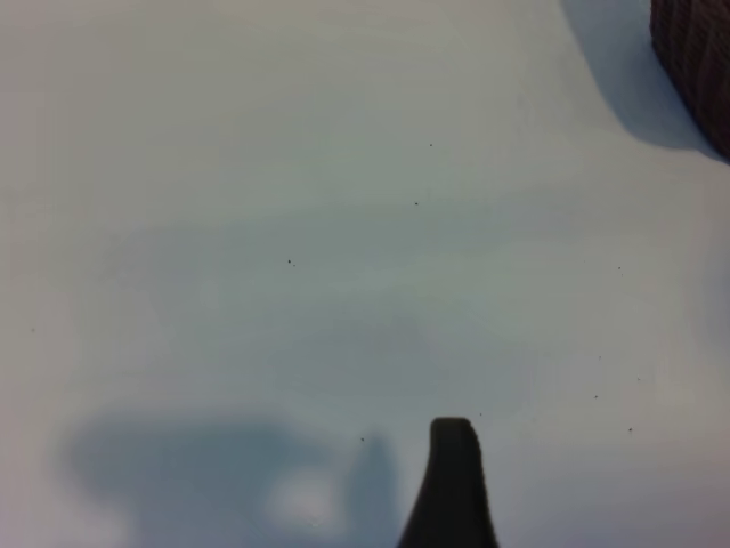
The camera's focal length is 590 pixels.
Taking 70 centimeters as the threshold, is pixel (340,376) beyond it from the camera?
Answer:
no
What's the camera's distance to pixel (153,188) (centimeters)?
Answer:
approximately 39.0 centimeters
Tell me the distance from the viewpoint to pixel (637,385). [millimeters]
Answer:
approximately 313 millimeters
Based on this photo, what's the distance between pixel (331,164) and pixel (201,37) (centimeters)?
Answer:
approximately 17.7 centimeters
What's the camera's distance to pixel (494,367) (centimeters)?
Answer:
approximately 31.8 centimeters
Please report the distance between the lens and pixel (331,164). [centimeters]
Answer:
approximately 40.3 centimeters
